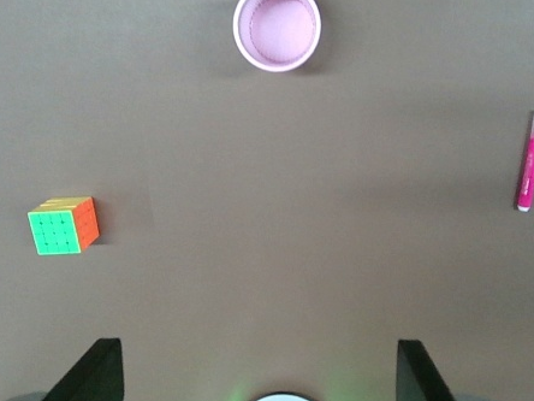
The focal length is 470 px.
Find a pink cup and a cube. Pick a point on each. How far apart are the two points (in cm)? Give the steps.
Pink cup: at (278, 24), depth ≈ 55.8 cm
Cube: at (64, 223), depth ≈ 59.0 cm
Gap across the image ≈ 36.4 cm
Depth gap = 59.0 − 55.8 = 3.2 cm
Total distance = √(gap across the image² + depth gap²) = √(36.4² + 3.2²) = 36.5 cm
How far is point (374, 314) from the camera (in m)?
0.680
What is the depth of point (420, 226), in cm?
63.5
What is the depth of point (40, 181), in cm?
63.7
